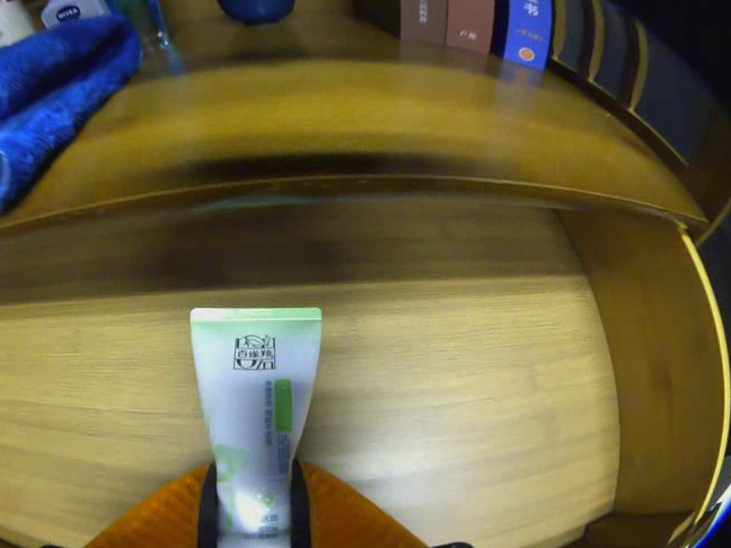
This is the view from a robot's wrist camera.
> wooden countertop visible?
yep
